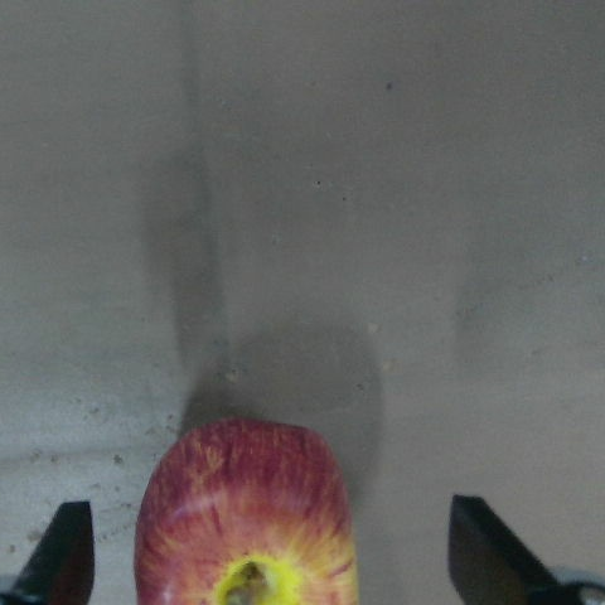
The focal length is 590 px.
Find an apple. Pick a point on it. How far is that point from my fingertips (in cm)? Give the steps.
Where the fingertips would meet: pixel (267, 513), depth ≈ 16.0 cm
Apple: pixel (245, 516), depth ≈ 13.9 cm
Forward = object depth - fingertip depth = 13.9 - 16.0 = -2.1 cm
Right of the fingertips ≈ -0.7 cm
Down from the fingertips ≈ -0.7 cm
Total distance = sqrt(forward^2 + right^2 + down^2) = sqrt((-2.1)^2 + (-0.7)^2 + (-0.7)^2) = 2.3 cm
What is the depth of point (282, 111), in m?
0.185
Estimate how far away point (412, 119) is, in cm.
18.5
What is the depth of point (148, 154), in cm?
18.7
